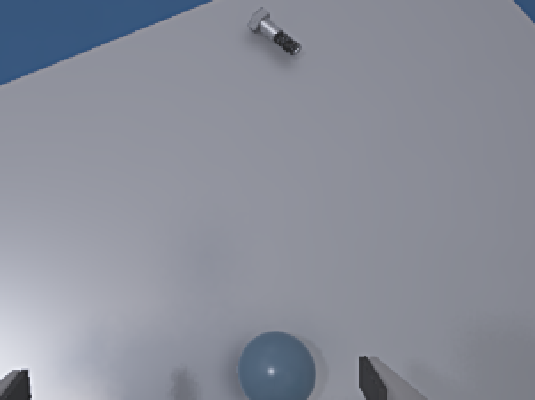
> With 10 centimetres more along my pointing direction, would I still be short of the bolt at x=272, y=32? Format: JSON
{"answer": true}
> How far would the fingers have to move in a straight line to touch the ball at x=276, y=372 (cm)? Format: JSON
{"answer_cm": 10.0}
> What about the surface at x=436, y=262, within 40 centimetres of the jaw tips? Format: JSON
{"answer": true}
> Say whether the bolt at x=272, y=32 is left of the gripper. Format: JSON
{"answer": false}
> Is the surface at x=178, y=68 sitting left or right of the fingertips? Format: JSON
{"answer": "left"}
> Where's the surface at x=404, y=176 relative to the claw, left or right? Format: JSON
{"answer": "right"}
